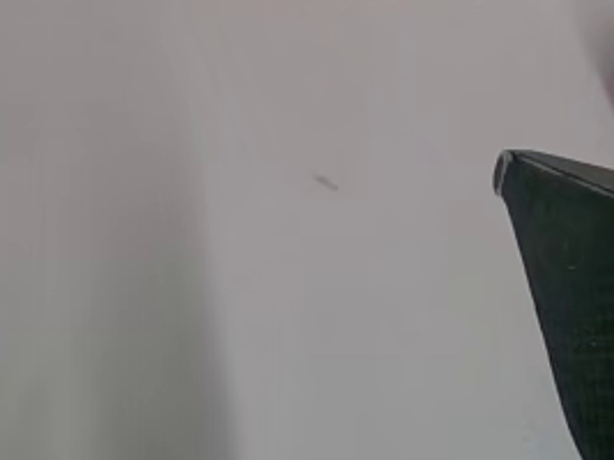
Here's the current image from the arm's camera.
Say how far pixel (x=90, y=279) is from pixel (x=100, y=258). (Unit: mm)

about 5 millimeters

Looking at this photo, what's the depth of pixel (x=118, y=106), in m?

about 0.183 meters

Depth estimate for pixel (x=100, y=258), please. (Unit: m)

about 0.164 meters

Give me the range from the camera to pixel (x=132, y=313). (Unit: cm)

about 16.1 centimeters

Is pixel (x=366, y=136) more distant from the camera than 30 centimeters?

nope

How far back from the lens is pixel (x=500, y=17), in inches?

about 9.6 inches

